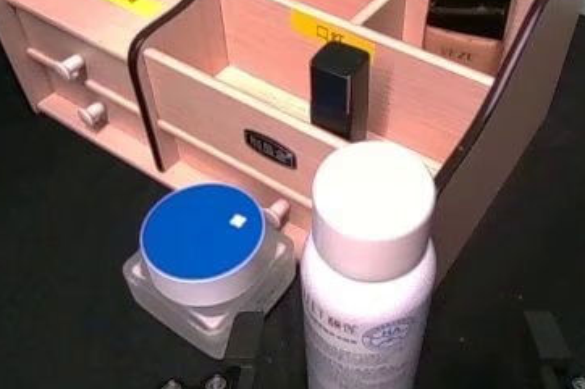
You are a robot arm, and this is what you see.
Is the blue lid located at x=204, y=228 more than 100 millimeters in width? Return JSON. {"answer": false}
